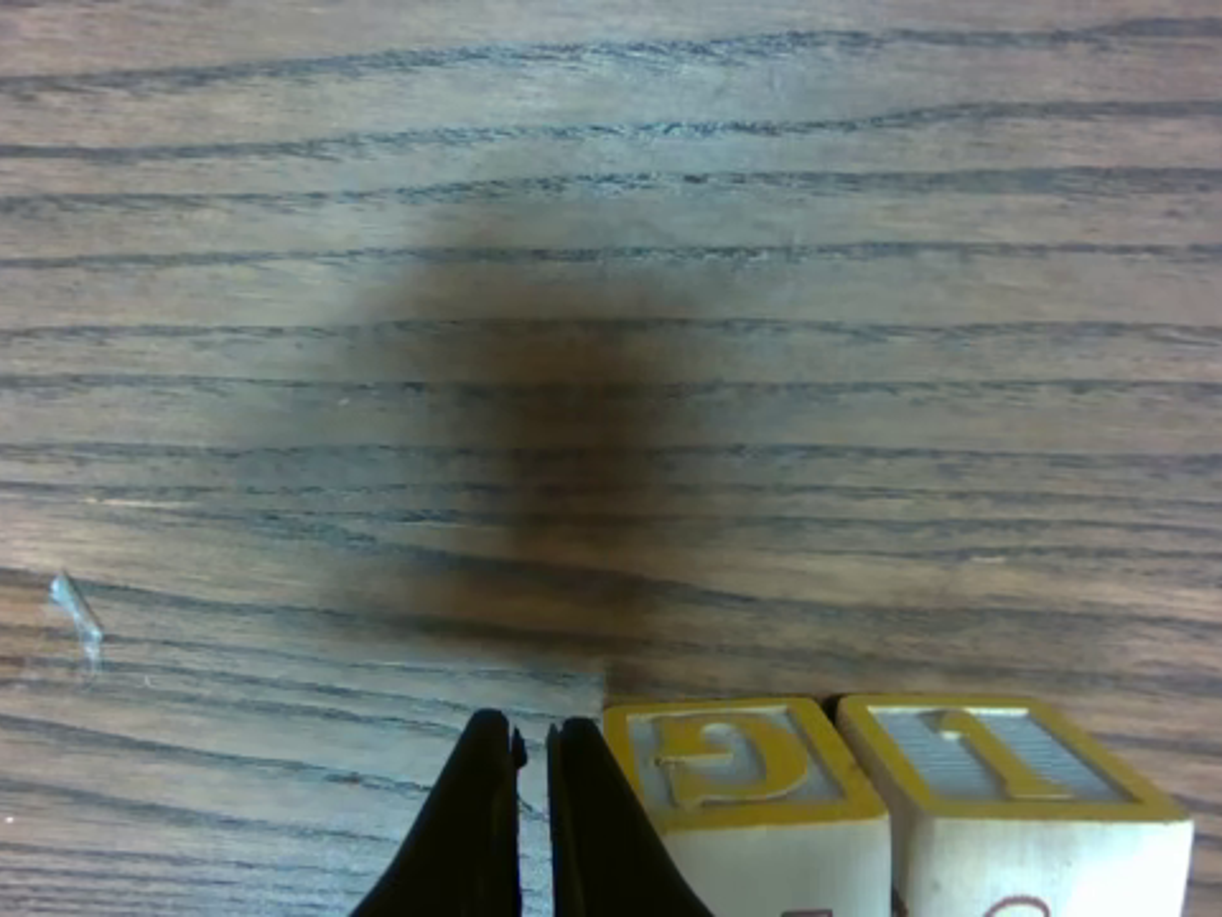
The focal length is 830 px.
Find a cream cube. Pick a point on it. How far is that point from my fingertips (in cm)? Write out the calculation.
Where the fingertips would meet: pixel (553, 758), depth: about 9.5 cm
Cream cube: pixel (1034, 831), depth: about 8.5 cm
Ahead = object depth - fingertip depth = 8.5 - 9.5 = -1.0 cm
Right of the fingertips: about 5.0 cm
Down from the fingertips: about 0.4 cm
Total distance = sqrt(ahead^2 + right^2 + down^2) = sqrt((-1.0)^2 + 5.0^2 + 0.4^2) = 5.1 cm
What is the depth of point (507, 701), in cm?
11.6
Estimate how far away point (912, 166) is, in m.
0.105
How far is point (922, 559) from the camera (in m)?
0.113
